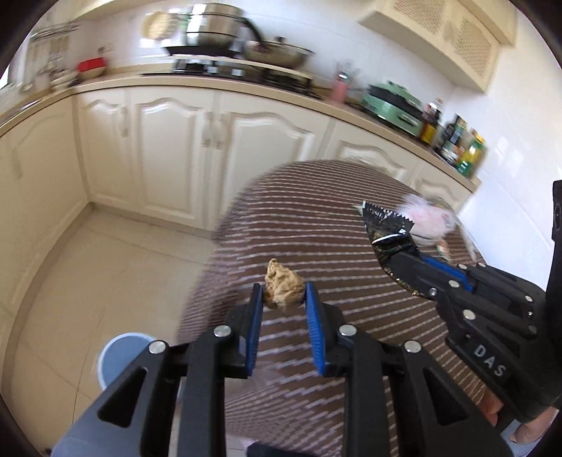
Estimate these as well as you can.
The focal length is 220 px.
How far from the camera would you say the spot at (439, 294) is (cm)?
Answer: 9.0 cm.
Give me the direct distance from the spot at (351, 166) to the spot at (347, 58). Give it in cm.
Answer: 95.2 cm.
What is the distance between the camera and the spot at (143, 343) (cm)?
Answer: 47.8 cm.
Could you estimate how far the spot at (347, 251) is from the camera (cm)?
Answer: 23.5 cm.
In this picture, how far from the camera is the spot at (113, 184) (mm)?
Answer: 852 mm.
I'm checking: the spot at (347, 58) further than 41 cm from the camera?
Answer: Yes.
